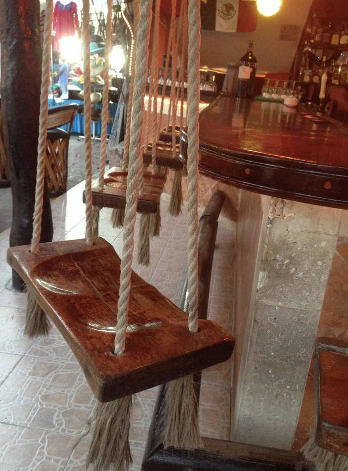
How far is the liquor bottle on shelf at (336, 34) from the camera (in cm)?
393.8
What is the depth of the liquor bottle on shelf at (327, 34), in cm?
420.3
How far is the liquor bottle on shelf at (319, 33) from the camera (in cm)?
446.1
